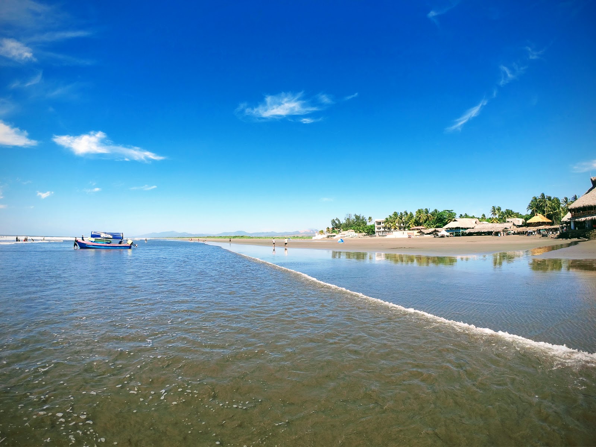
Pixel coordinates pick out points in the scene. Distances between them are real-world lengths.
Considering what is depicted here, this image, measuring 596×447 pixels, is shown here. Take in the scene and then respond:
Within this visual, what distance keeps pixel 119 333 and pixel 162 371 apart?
10.6 ft

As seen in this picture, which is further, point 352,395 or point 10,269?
point 10,269

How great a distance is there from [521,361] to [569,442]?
2457 mm

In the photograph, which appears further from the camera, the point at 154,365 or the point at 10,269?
the point at 10,269

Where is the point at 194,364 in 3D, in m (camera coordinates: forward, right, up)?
(5.86, -2.25, -3.06)

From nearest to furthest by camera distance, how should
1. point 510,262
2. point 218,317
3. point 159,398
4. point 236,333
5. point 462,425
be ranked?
1. point 462,425
2. point 159,398
3. point 236,333
4. point 218,317
5. point 510,262

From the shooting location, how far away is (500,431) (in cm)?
371

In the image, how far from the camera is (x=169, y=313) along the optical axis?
389 inches

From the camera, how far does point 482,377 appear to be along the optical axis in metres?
5.07

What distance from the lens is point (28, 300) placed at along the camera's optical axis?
1182 cm

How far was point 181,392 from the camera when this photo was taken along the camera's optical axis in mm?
4801

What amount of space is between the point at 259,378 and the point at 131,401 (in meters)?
2.17

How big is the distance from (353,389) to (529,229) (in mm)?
92691

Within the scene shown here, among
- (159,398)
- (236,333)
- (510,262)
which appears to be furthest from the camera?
(510,262)

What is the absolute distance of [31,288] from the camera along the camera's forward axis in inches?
569

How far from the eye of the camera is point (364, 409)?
4234 millimetres

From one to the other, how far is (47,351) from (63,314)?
3873 millimetres

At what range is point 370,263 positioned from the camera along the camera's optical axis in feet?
82.8

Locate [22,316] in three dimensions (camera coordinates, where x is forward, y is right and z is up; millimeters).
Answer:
(9539, -9726, -3273)

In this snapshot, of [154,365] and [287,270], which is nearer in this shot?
[154,365]

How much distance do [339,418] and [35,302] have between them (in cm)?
1399

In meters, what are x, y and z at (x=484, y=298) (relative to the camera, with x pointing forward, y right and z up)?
(10.80, 7.48, -3.01)

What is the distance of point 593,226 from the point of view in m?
41.6
